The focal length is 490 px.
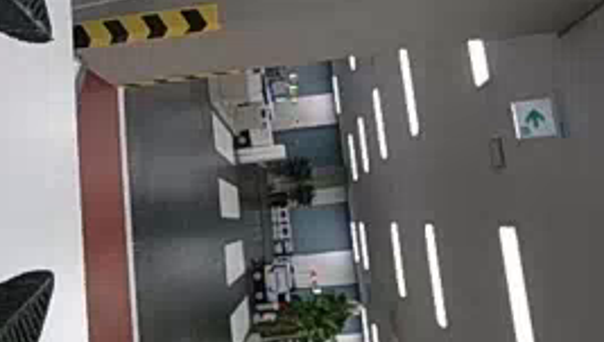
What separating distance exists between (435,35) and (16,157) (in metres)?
2.644

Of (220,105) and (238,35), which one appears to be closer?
(238,35)

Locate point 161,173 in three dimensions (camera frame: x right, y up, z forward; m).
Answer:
(-1.169, -0.019, 3.976)

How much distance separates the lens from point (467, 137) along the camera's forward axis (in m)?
4.846

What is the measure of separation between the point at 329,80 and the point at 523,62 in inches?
273.84

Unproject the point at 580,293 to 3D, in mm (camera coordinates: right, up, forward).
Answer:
(1655, -731, 3184)

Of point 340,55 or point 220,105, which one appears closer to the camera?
point 340,55

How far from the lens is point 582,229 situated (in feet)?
10.095

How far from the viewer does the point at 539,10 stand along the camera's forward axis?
2618mm

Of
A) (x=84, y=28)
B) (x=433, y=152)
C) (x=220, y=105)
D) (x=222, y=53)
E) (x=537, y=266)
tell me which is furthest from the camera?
(x=220, y=105)

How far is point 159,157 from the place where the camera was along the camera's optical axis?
13.021ft

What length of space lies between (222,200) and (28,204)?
21.311 feet

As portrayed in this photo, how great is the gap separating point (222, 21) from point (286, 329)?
23.267ft

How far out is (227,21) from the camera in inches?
87.89

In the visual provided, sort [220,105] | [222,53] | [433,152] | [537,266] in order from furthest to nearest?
[220,105], [433,152], [537,266], [222,53]

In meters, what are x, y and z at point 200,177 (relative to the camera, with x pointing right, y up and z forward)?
(-1.169, -0.076, 5.511)

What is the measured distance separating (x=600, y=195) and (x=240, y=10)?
217.9 cm

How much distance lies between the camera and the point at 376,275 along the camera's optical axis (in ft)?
31.310

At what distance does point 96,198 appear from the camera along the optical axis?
261.5cm

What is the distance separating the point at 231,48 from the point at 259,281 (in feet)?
24.170

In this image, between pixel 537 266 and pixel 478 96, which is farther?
pixel 478 96

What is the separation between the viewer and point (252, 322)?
8.457m

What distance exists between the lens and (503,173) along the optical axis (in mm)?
4087
